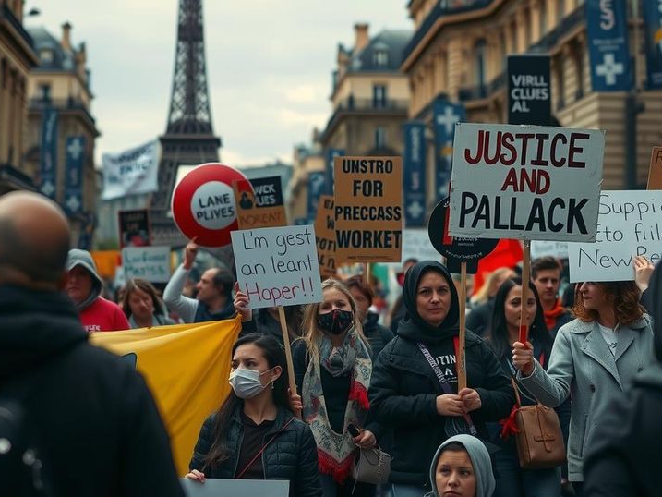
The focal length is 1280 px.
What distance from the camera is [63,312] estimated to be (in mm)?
2830

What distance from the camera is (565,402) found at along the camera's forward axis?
741 centimetres

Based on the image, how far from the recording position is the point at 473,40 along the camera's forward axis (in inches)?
2298

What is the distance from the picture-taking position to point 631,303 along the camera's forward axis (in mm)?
6363

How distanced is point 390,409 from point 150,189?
22489 millimetres

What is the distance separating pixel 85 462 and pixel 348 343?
4895 mm

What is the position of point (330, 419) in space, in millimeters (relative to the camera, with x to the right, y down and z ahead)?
(-5, 997, 7459)

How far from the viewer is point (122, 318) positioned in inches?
303

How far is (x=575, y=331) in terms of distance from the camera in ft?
20.6

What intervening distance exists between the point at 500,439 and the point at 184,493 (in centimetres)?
419

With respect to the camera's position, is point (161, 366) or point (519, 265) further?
point (519, 265)

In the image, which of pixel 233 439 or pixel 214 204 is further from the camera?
pixel 214 204

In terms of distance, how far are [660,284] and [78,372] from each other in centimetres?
135

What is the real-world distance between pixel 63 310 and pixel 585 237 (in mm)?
3826

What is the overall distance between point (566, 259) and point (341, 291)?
864cm

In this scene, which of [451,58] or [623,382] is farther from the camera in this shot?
[451,58]

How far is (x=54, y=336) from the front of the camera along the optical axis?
2742 mm

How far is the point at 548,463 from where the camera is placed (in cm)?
668

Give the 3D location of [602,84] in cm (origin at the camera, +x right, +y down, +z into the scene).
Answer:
(568, -343, 2666)

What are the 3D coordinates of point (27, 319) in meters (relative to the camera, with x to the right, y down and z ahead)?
(-0.64, 0.15, 2.72)

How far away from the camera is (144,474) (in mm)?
2851

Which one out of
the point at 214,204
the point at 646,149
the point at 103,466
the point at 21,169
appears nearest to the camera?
the point at 103,466

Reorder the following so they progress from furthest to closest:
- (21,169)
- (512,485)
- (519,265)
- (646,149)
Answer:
1. (21,169)
2. (646,149)
3. (519,265)
4. (512,485)
